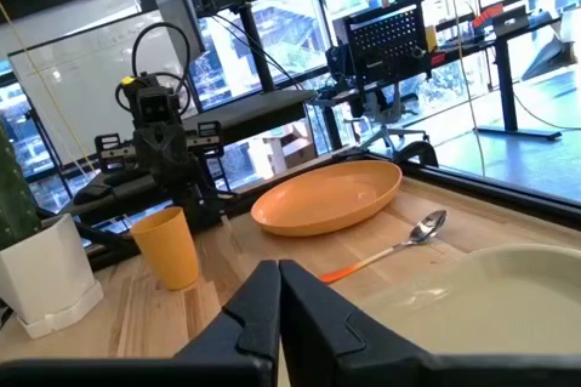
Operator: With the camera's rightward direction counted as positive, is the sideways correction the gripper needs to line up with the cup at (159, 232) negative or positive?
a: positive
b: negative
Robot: b
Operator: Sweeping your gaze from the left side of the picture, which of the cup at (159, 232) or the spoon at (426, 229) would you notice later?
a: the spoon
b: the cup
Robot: a
